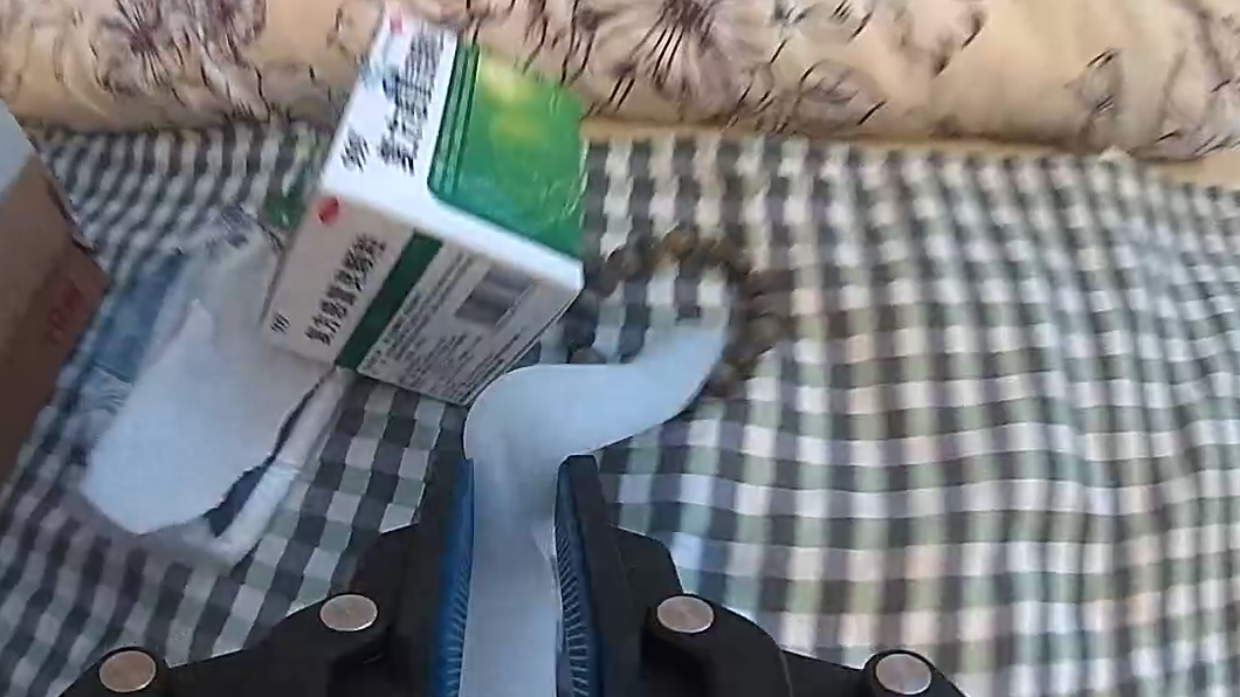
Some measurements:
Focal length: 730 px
Sliding the checked cloth located at column 1049, row 440 straight sideways out of the frame, which way is the shorter trip, right or left?
=> Right.
If the box located at column 432, row 255 were shoved to the right across the picture, would it head toward the edge or the middle?
=> The middle.
